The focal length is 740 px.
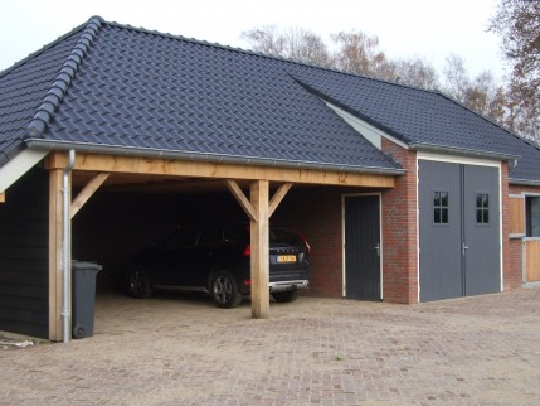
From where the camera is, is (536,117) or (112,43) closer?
(112,43)

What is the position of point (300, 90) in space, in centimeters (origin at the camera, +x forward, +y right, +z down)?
(1673, 69, -256)

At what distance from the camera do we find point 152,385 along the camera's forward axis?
23.9ft

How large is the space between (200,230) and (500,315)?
19.3ft

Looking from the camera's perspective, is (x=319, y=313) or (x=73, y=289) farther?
(x=319, y=313)

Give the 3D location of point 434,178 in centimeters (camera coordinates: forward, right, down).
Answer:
(1531, 341, -51)

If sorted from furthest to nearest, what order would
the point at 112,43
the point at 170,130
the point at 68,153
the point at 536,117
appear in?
the point at 536,117 > the point at 112,43 > the point at 170,130 > the point at 68,153

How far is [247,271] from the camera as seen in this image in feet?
44.7

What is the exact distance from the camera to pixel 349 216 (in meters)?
15.5

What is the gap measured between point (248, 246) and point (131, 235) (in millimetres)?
5543

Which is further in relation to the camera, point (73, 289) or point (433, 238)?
point (433, 238)

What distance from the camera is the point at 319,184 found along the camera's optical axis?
568 inches

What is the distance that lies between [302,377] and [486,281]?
32.9 ft

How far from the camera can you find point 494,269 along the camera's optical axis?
16.9m

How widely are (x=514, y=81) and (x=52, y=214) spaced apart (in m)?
26.4

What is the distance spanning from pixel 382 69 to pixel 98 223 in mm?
30855

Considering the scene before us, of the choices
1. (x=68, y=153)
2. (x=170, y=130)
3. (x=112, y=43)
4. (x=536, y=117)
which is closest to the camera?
(x=68, y=153)

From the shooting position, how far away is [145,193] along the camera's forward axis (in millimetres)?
18164

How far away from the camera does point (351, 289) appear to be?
15.5m

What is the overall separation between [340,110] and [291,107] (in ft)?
4.57

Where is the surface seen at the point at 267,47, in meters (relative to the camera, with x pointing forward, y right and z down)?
(44.34, -0.15, -9.37)

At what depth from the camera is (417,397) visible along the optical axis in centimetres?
677

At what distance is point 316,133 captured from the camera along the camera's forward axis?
47.3 feet
